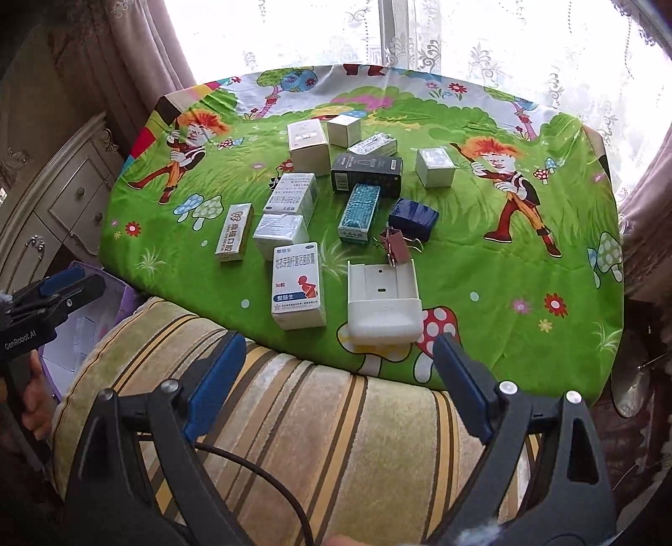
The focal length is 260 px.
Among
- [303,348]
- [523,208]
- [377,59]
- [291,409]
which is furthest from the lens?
[377,59]

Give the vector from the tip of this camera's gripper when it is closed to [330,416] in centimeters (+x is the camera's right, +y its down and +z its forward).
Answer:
(-0.8, 6.4, 1.5)

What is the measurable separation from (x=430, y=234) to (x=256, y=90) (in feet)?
1.966

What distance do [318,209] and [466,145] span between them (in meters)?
0.287

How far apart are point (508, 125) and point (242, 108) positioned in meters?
0.609

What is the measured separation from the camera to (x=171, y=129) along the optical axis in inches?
16.40

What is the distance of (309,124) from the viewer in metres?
0.349

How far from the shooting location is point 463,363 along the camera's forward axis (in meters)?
0.081

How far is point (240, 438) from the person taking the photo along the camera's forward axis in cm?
12.7

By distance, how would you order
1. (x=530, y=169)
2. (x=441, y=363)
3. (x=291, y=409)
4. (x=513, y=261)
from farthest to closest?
(x=530, y=169)
(x=513, y=261)
(x=291, y=409)
(x=441, y=363)

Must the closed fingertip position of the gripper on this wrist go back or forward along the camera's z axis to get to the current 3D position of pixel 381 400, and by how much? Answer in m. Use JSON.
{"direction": "forward", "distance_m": 0.031}

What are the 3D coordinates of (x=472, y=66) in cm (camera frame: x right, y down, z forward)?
(32.3, -47.5, 43.7)

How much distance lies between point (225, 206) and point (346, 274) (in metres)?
0.207

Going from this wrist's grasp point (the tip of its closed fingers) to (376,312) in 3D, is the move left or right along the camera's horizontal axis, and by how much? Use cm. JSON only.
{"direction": "right", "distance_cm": 2.8}

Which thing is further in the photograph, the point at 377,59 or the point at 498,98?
the point at 377,59

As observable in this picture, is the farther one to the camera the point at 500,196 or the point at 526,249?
the point at 500,196

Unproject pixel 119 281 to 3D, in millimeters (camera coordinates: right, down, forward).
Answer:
(-325, 31, 277)

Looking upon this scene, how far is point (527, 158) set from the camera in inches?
13.76

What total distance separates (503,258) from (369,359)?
184 mm

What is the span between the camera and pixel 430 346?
0.685ft

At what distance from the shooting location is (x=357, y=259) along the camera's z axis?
0.875 feet

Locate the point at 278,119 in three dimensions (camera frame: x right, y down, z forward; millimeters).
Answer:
(-134, -304, 488)

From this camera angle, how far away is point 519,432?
0.146 ft

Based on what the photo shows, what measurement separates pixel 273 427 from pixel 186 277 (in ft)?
0.712

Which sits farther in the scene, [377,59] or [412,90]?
[377,59]

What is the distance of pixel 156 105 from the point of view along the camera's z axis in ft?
1.247

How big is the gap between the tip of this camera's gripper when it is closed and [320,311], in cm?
7.4
